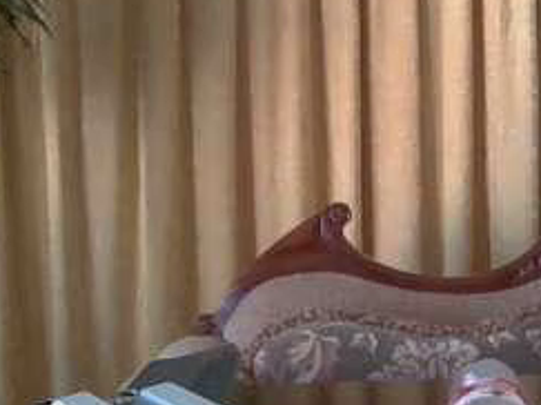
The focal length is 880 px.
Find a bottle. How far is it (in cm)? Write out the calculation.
Pixel: (484, 401)
Edge pixels: (450, 397), (522, 397)
Size in the image = 522 − 450 = 72 px
Physical size ≈ 6.0 cm
Distance from the camera = focal length × physical size ÷ size in the image = 880 × 6.0 ÷ 72 = 73.3 cm
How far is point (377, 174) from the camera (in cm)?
266.7
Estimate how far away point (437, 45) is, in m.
2.656
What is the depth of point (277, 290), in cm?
205.3
